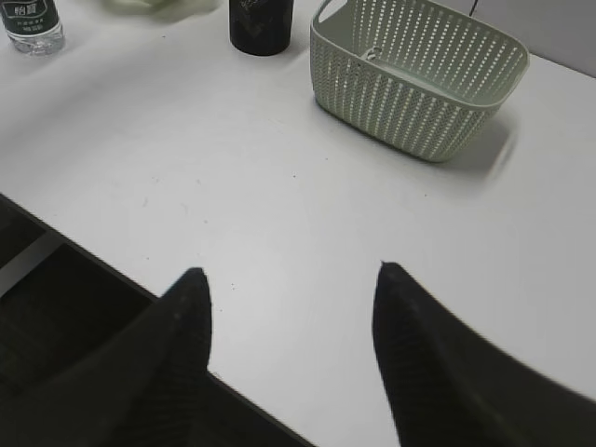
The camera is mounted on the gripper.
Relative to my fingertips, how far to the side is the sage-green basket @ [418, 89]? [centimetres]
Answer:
Right by 11.4 cm.
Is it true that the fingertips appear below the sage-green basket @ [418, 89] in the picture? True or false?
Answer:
True.
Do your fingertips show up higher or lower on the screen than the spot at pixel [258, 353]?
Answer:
Higher.
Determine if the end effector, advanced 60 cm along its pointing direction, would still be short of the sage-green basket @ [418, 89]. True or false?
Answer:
False.
